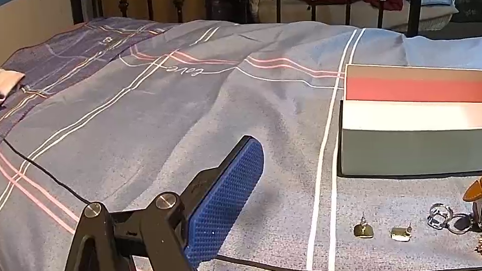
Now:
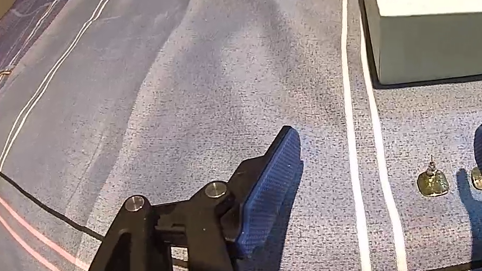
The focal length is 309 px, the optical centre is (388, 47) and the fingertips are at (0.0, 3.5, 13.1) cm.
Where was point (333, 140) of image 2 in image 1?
[305, 200]
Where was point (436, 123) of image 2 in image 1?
[374, 200]
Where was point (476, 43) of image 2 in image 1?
[407, 152]
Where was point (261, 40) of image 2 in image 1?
[267, 137]
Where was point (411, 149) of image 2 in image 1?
[354, 211]
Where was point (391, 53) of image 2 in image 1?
[349, 154]
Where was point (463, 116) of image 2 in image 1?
[394, 198]
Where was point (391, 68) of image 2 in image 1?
[349, 165]
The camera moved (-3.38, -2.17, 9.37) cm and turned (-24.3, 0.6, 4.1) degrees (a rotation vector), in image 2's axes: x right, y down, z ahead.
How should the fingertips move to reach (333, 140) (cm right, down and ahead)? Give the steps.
Same point in image 1: (305, 200)
Lens distortion: too large to triangulate
Depth by eye: about 14.8 cm
Right of the camera: about -2.7 cm
Down from the camera: about 4.6 cm
Offset = (right, down, depth) - fingertips = (-2.7, 4.6, 14.8) - (0.0, 3.5, 13.1) = (-2.7, 1.1, 1.7) cm
Between the fingers? maybe
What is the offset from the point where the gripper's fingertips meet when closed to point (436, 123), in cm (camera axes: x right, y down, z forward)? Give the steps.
Same point in image 1: (374, 200)
Lens distortion: too large to triangulate
Depth by eye: about 15.9 cm
Right of the camera = (x - centre x) * depth / focal length = (436 - 388) * 15.9 / 309 = 2.5 cm
Down from the camera = (y - centre y) * depth / focal length = (123 - 47) * 15.9 / 309 = 3.9 cm
Offset = (right, down, depth) - fingertips = (2.5, 3.9, 15.9) - (0.0, 3.5, 13.1) = (2.5, 0.4, 2.8) cm
Between the fingers? no
